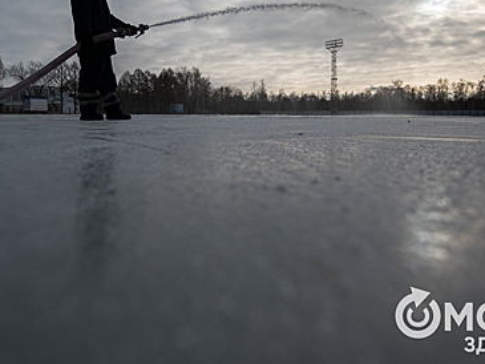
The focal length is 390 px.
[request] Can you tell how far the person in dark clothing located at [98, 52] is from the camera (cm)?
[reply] The z-distance from the camera to the person in dark clothing located at [98, 52] is 446 centimetres.
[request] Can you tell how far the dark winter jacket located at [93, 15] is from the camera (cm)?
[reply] The z-distance from the camera to the dark winter jacket located at [93, 15] is 455 centimetres.
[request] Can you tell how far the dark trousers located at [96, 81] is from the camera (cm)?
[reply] The z-distance from the camera to the dark trousers located at [96, 81] is 449 centimetres.
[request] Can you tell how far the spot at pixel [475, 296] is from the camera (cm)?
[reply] The z-distance from the camera to the spot at pixel [475, 296] is 112 centimetres.
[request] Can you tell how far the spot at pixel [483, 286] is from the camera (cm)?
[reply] The z-distance from the camera to the spot at pixel [483, 286] is 113 centimetres.
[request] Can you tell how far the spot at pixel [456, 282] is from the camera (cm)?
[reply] The z-distance from the camera to the spot at pixel [456, 282] is 113 centimetres.
